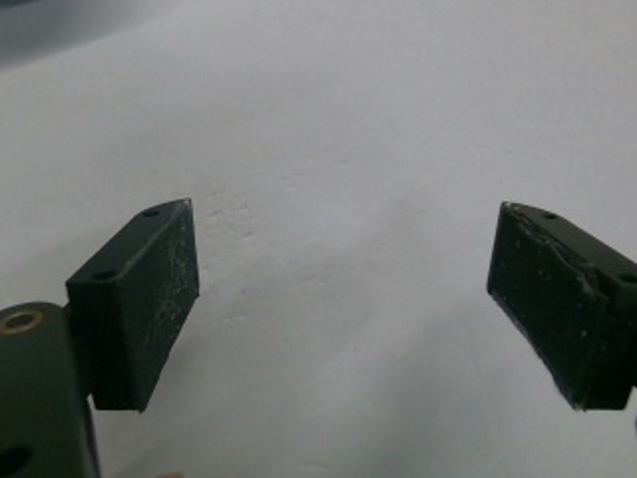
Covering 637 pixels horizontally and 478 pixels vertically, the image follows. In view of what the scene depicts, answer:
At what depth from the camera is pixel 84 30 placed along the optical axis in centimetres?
15.2

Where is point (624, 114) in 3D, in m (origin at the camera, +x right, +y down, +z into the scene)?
(0.124, -0.050, 0.174)

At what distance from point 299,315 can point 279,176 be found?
0.150 ft

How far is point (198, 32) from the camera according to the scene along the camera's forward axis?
0.522 feet

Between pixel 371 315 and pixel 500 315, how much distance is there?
0.041 m

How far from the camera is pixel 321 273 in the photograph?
12.8cm

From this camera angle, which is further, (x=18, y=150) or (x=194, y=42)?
(x=194, y=42)

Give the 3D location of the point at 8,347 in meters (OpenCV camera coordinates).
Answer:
(-0.046, 0.016, 0.063)

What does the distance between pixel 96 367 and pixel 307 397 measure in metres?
0.057

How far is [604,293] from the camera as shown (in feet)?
0.237

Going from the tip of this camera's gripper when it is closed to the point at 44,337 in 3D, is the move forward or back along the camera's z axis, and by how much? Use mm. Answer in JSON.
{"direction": "back", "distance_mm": 42}

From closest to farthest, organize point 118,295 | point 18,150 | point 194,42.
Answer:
point 118,295 → point 18,150 → point 194,42

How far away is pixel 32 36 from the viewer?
0.148 m

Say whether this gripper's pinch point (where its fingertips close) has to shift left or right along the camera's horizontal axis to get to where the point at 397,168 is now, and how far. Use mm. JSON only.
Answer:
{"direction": "right", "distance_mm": 22}

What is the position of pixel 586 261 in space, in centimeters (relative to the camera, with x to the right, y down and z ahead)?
(4.8, 0.4, 7.7)

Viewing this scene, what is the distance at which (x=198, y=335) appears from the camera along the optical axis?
0.116 meters

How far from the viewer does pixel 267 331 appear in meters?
0.119

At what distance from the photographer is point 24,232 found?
0.121 m

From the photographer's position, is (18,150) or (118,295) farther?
(18,150)

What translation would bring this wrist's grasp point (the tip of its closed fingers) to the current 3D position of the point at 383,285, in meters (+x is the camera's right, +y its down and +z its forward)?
(0.015, 0.019, 0.022)

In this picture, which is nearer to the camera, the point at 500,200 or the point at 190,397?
the point at 190,397

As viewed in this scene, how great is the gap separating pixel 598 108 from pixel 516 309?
12.4 cm

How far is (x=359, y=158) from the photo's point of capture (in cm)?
14.7

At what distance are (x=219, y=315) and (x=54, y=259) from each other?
0.159 feet

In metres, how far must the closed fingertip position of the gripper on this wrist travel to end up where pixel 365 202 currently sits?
0.035

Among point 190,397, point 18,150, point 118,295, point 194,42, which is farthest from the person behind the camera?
point 194,42

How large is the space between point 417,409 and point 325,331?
3.2 centimetres
